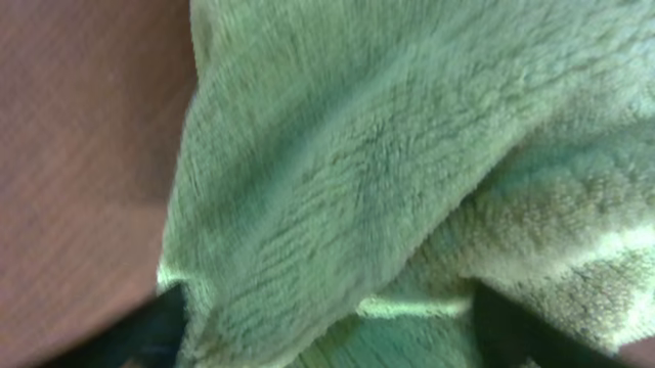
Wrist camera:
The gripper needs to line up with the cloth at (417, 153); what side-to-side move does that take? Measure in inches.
1.0 inches to the right
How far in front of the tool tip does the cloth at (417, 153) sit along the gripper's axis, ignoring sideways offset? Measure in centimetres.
approximately 1.6 centimetres
